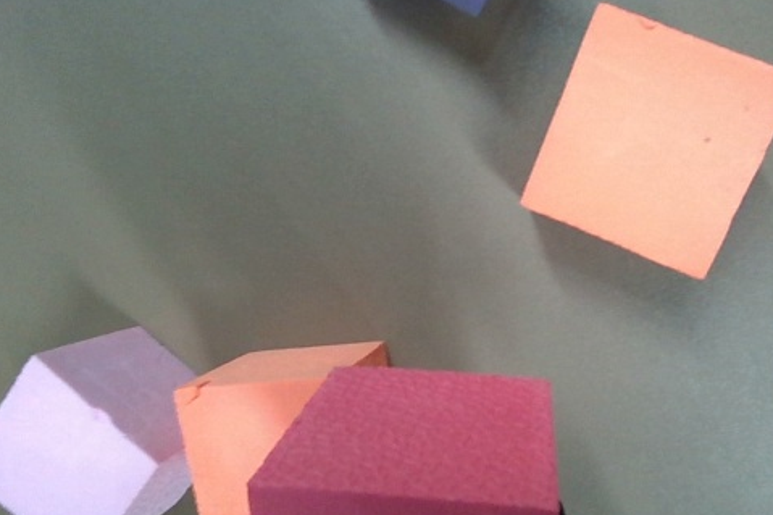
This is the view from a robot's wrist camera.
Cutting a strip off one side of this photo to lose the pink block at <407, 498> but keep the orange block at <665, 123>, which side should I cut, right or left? left
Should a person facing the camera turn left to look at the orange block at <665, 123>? yes
